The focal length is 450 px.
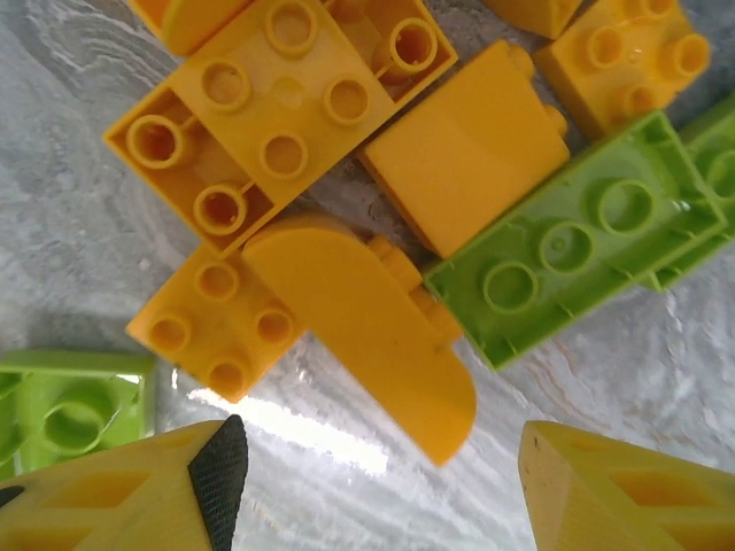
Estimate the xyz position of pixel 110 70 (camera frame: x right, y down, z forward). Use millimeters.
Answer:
(-56, -44, 96)

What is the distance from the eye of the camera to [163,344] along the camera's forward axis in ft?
0.33

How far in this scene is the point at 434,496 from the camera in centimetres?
14.0

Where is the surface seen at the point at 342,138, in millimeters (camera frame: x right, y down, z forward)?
(-6, -28, 90)

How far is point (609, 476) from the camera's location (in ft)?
0.22

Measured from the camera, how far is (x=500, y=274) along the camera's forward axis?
110mm

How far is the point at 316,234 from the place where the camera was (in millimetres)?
81

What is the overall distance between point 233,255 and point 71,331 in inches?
1.86

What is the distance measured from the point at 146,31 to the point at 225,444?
0.09 m

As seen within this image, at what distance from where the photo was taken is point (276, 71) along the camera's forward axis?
0.08 metres

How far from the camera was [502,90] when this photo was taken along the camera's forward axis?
3.81 inches

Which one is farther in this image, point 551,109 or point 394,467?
point 394,467

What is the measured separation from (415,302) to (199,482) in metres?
0.05

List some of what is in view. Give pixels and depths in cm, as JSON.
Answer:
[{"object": "curved orange brick", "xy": [368, 327], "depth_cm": 8.8}, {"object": "green brick", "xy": [574, 241], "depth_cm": 10.9}]

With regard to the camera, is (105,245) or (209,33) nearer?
(209,33)

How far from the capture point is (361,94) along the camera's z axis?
8.7 centimetres

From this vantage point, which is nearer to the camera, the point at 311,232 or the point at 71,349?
the point at 311,232

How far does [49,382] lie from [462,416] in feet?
0.30
